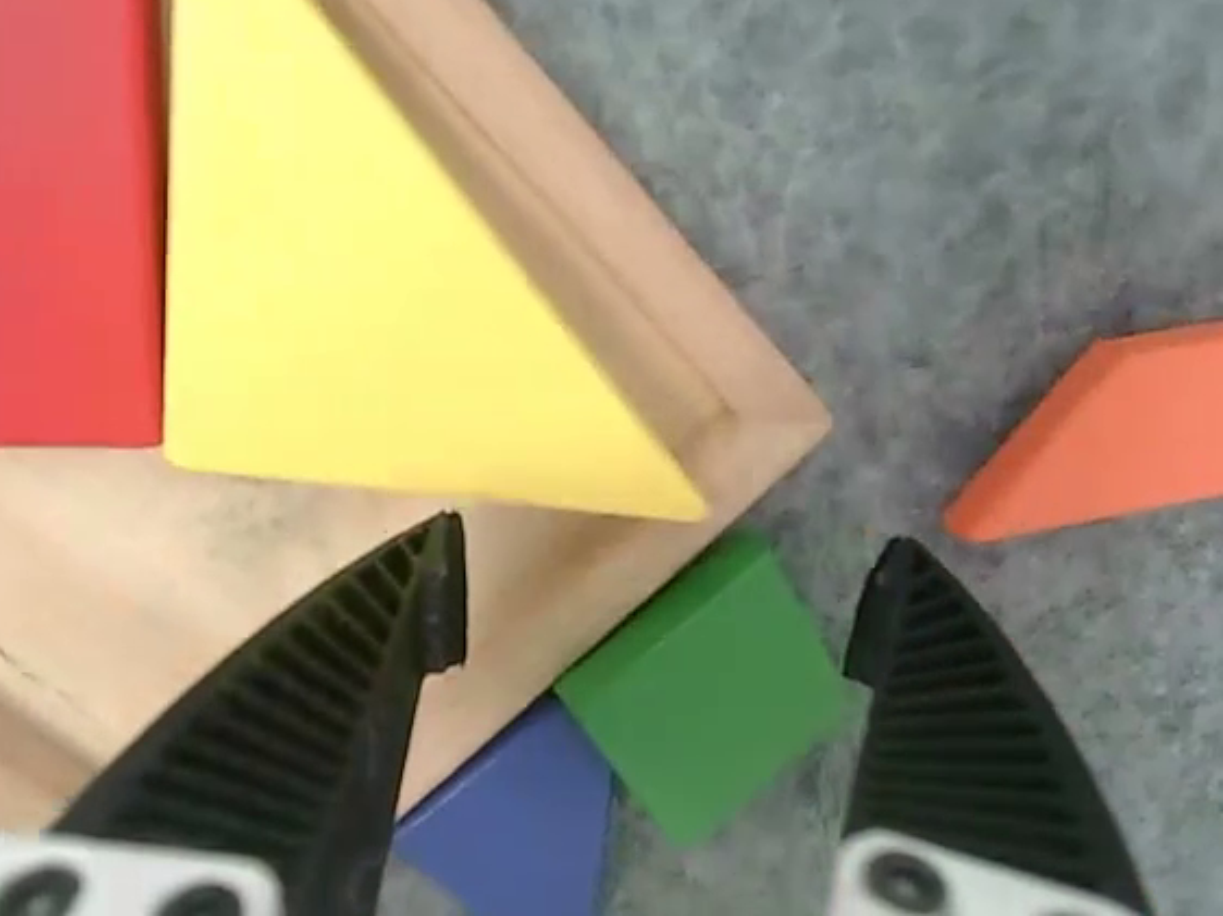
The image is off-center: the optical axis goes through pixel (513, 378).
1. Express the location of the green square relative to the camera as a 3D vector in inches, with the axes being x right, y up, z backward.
(1.2, -1.8, -5.8)
